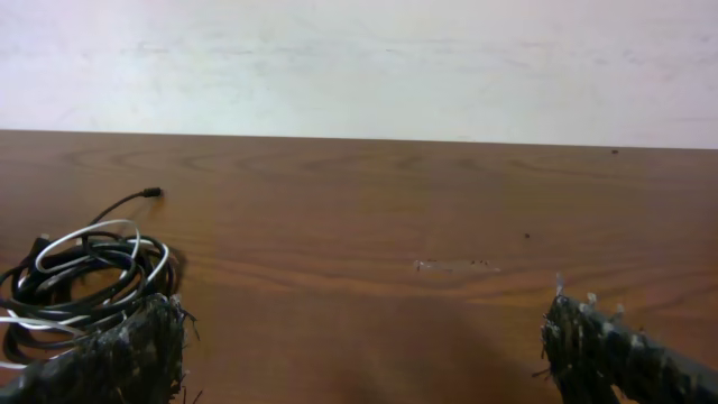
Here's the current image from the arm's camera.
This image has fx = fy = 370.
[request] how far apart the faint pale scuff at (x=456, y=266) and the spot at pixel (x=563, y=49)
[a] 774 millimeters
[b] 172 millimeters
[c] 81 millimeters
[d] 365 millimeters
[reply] [d] 365 millimeters
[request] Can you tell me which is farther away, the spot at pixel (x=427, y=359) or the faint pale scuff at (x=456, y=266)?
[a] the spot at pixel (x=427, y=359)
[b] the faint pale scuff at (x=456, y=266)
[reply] [b] the faint pale scuff at (x=456, y=266)
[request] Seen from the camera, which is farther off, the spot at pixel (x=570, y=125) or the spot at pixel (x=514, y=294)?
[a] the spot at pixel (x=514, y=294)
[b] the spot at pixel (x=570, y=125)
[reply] [b] the spot at pixel (x=570, y=125)
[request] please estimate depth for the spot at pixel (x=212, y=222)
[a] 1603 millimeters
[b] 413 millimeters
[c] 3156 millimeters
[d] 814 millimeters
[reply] [b] 413 millimeters
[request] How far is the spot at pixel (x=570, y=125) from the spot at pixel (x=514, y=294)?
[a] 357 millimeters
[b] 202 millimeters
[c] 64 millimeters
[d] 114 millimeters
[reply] [a] 357 millimeters
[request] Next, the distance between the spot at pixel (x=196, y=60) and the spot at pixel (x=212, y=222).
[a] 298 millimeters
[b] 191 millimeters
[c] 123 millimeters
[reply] [a] 298 millimeters
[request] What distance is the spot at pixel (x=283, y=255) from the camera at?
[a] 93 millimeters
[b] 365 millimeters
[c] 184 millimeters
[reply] [b] 365 millimeters
